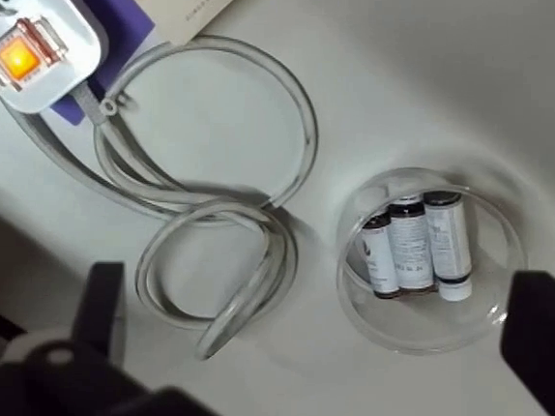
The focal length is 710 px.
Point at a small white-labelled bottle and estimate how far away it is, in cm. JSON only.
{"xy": [408, 221], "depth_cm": 47.4}
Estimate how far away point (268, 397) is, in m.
0.570
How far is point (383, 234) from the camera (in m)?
0.489
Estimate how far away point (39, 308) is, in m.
0.549
